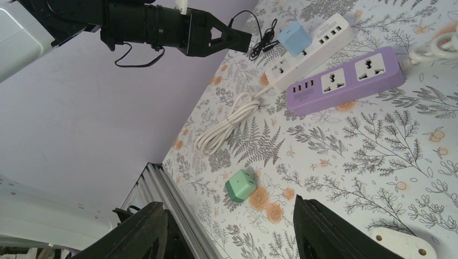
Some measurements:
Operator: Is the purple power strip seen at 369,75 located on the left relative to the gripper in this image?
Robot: no
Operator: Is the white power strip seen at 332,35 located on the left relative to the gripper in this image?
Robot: no
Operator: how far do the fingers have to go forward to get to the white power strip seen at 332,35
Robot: roughly 34.1 centimetres
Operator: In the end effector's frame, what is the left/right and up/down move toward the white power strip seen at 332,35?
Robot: right by 15.7 centimetres, up by 5.2 centimetres
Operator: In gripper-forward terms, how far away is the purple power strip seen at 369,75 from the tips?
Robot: roughly 24.4 centimetres
